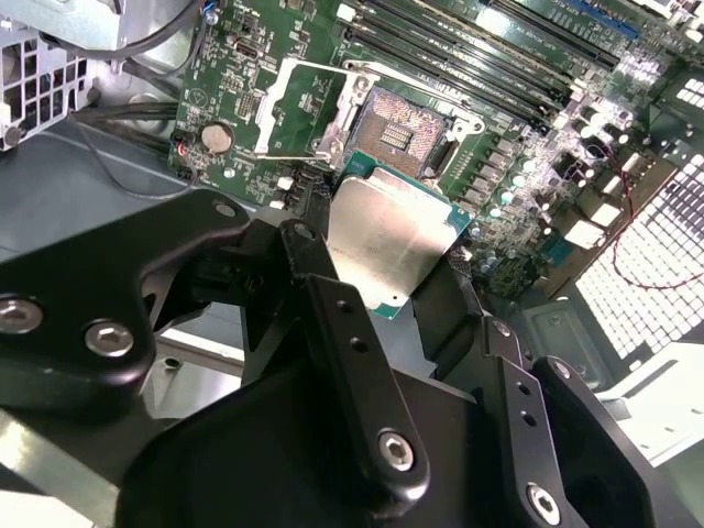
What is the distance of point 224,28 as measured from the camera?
264 millimetres

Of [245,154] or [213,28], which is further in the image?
[245,154]

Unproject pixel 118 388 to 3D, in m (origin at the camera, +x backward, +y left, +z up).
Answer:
(-0.058, 0.031, -0.017)

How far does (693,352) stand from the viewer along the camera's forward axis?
0.730ft

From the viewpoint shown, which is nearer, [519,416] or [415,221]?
[519,416]

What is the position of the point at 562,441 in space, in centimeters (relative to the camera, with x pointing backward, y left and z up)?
(-10.3, -5.1, -4.3)

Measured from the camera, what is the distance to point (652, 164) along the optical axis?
28.7 cm

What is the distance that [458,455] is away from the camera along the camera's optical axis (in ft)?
0.249

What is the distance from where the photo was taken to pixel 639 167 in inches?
11.45

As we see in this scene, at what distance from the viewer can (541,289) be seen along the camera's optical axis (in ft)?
1.148

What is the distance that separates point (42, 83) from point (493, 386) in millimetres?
288

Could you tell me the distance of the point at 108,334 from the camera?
0.203 ft

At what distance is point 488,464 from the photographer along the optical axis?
0.076m

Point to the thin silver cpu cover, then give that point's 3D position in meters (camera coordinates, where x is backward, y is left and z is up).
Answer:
(339, 120), at (-0.285, 0.007, 0.093)

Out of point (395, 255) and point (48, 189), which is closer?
point (395, 255)

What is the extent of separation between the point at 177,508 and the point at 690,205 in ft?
1.010

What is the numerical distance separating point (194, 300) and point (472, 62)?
24.2cm

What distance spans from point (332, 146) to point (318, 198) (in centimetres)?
16.6
